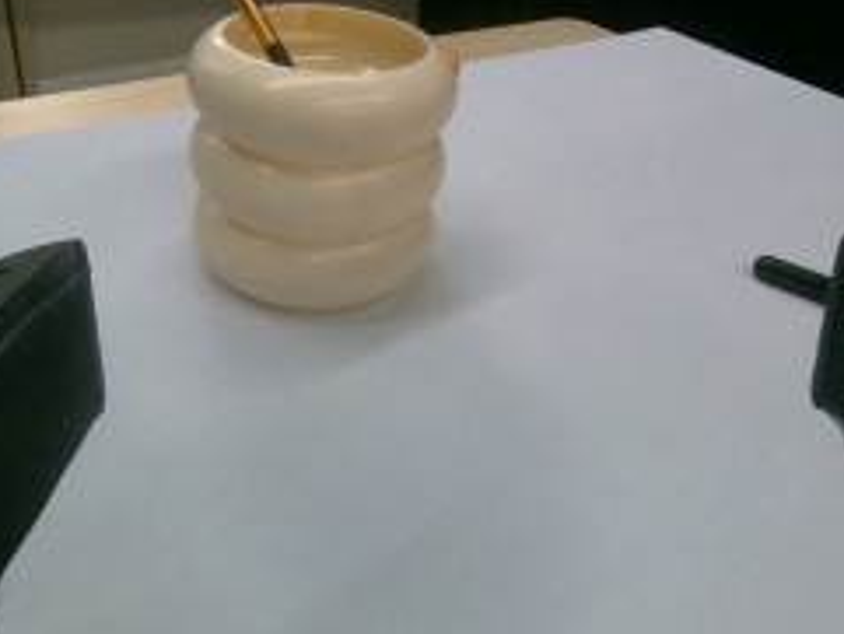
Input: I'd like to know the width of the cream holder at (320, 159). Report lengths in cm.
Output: 9.6
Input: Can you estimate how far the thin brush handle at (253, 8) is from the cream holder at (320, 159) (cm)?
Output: 7.6
